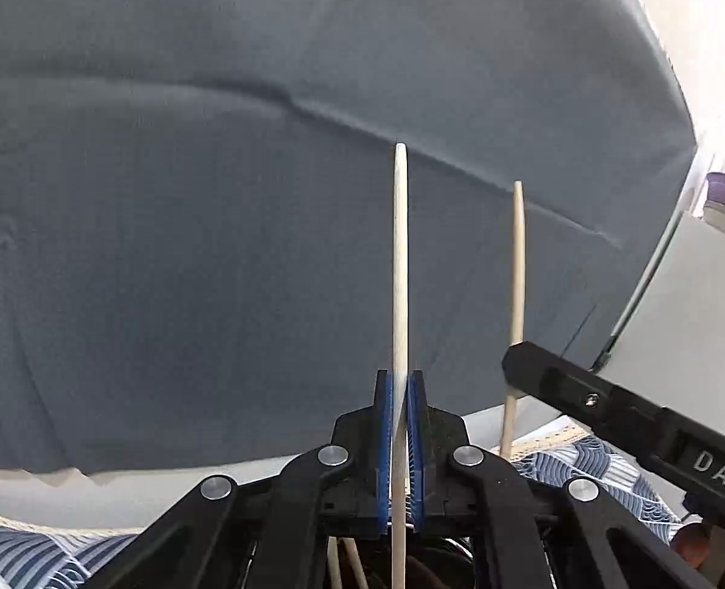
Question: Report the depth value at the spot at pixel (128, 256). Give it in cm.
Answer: Around 17.7 cm.

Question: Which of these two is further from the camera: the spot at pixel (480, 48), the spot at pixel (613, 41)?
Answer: The spot at pixel (613, 41).

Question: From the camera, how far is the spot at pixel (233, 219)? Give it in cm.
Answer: Around 19.8 cm.

